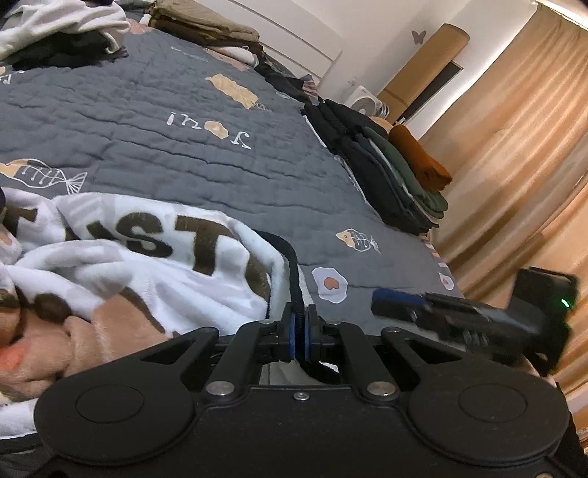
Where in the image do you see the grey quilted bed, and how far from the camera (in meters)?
(184, 147), 0.412 meters

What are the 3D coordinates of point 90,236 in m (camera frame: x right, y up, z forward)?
(-0.173, 0.005, 0.176)

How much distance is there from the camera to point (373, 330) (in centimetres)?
38.4

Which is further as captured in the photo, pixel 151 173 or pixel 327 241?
pixel 327 241

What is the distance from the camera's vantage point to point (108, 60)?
44.4 centimetres

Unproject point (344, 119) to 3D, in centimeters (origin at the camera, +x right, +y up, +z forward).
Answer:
(15.7, 45.2, 93.3)

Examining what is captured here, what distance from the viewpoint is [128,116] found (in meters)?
0.36

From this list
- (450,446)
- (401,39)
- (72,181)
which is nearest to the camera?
(450,446)

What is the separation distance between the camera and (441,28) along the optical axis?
1521 millimetres

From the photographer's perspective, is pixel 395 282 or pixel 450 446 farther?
pixel 395 282

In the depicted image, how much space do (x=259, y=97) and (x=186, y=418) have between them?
41.33 inches

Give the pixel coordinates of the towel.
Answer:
[154,265]

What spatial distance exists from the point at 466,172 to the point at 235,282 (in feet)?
5.64

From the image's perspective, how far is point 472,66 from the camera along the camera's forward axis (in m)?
1.45

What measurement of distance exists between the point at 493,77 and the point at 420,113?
67.6 cm

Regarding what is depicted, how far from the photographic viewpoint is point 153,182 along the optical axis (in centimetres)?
31.9

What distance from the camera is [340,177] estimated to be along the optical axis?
77.3 cm

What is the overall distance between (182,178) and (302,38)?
171.7 centimetres

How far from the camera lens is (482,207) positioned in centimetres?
135.6
